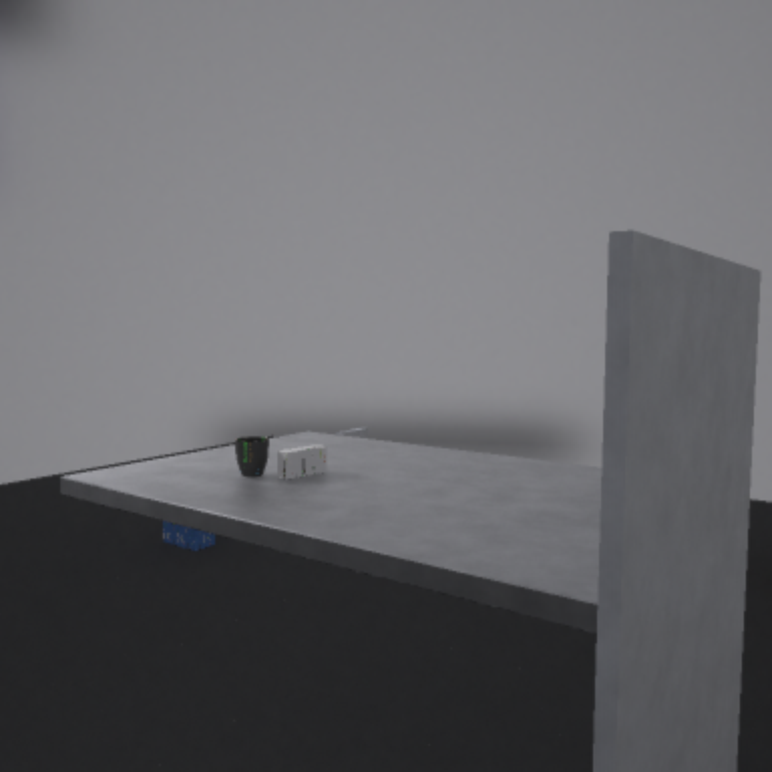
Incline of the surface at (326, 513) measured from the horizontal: 0 degrees
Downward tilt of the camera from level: 5 degrees
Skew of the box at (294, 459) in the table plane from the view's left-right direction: 44 degrees
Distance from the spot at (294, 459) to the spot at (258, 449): 2 inches
